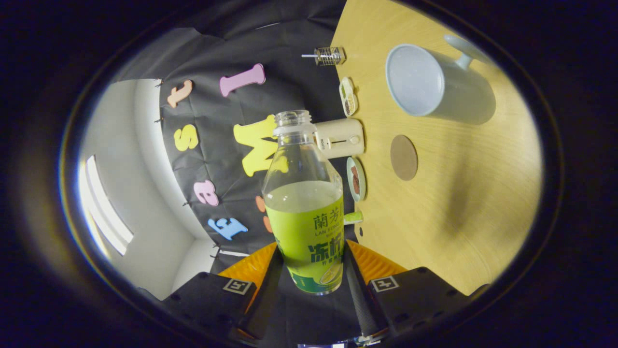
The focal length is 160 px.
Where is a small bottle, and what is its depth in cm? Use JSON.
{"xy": [303, 186], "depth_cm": 9.8}
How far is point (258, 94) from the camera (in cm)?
66.7
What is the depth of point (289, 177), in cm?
10.0
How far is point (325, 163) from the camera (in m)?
0.11
